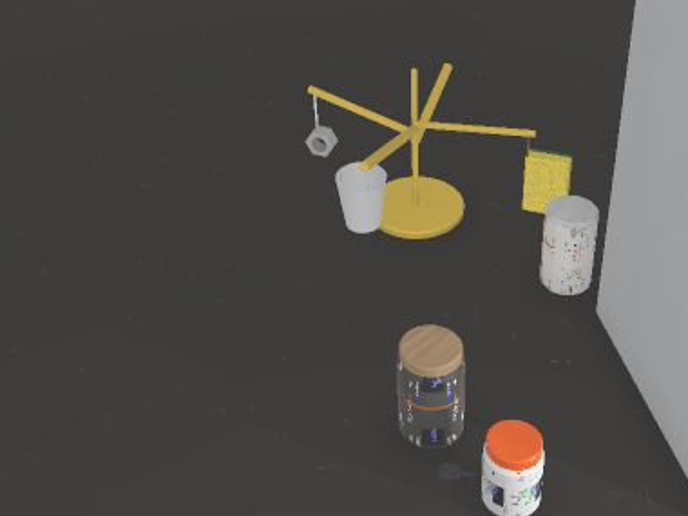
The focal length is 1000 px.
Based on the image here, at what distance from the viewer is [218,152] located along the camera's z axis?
1648 mm

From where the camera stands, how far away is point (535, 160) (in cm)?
135.9

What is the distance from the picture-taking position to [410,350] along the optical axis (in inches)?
43.05

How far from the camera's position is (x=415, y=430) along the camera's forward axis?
3.732 feet

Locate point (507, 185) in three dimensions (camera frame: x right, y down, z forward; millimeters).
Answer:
(249, -112, 1534)

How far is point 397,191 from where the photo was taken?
1515mm

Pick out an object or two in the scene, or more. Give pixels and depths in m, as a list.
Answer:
- can [569, 245]: 1.281 m
- sponge [545, 178]: 1.370 m
- jar [513, 469]: 1.027 m
- cup [361, 203]: 1.283 m

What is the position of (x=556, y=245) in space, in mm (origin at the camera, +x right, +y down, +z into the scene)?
(271, -18, 1289)

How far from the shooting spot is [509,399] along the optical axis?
120.7 cm

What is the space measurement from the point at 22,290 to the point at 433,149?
26.65 inches

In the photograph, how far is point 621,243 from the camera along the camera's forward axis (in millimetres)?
1185

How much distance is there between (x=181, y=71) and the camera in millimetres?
1870
